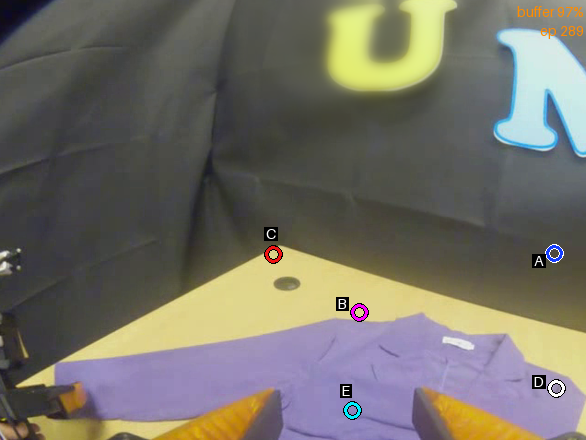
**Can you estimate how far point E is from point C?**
Straight line: 20.1 inches.

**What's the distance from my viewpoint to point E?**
That's 10.7 inches.

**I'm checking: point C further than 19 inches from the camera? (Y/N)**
Y

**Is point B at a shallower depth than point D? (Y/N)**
N

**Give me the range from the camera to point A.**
Close to 14.0 inches.

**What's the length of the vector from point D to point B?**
I get 14.2 inches.

